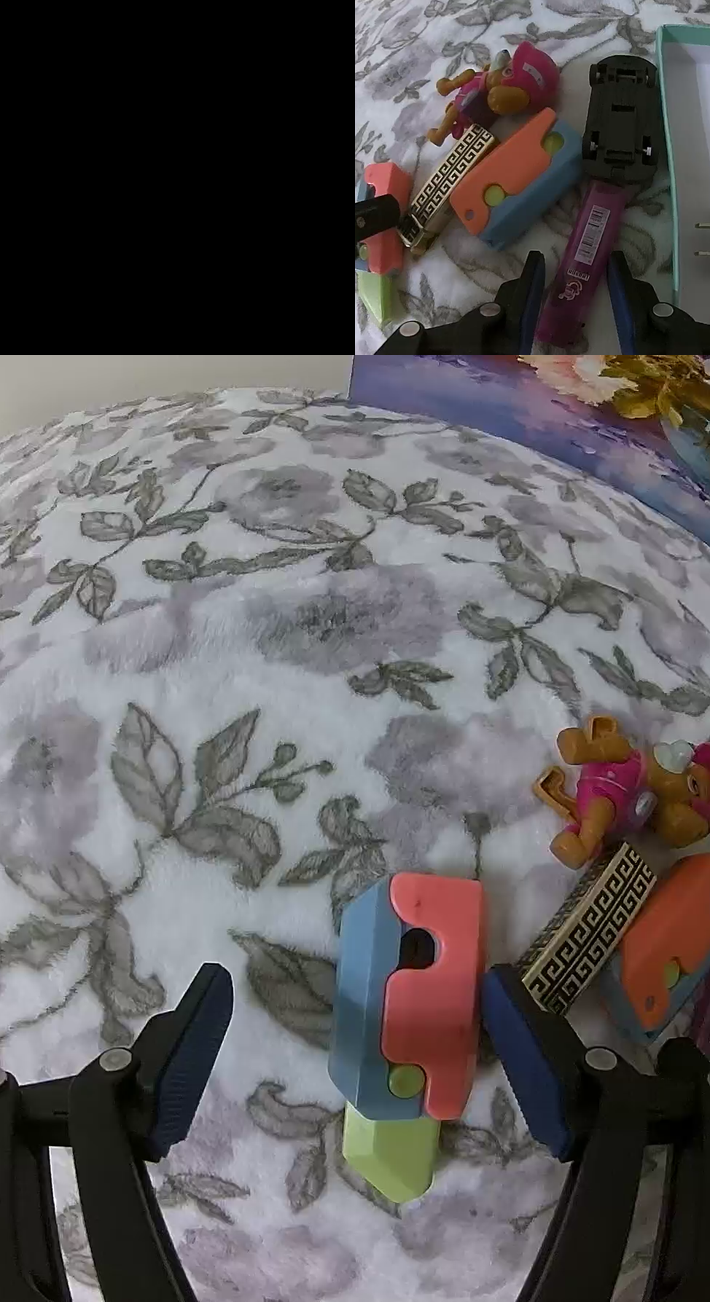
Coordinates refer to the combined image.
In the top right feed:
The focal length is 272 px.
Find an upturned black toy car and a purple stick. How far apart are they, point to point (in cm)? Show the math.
Upturned black toy car: pixel (622, 115), depth ≈ 12.1 cm
Purple stick: pixel (591, 243), depth ≈ 11.9 cm
Difference in the image plane ≈ 6.0 cm
Depth difference = 12.1 - 11.9 = 0.2 cm
Straight-line distance = √(difference in the image plane² + depth difference²) = √(6.0² + 0.2²) = 6.0 cm
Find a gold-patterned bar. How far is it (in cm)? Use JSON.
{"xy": [454, 181], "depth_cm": 13.4}
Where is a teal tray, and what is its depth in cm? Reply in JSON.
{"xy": [666, 141], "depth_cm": 11.7}
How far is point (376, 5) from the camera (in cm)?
28.7
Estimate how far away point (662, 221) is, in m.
0.128
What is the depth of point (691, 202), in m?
0.125
